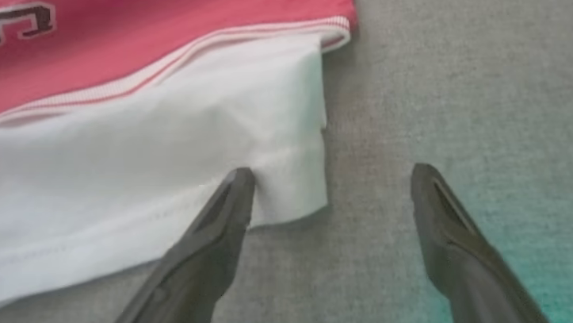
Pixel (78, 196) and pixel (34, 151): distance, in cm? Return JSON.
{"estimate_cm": 2.0}
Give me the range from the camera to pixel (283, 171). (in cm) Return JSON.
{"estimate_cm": 10.7}
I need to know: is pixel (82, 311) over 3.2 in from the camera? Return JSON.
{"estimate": true}
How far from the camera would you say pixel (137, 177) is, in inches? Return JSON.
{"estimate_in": 5.0}
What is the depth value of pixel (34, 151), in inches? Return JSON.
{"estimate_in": 5.2}
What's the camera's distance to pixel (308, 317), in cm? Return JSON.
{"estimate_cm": 9.6}
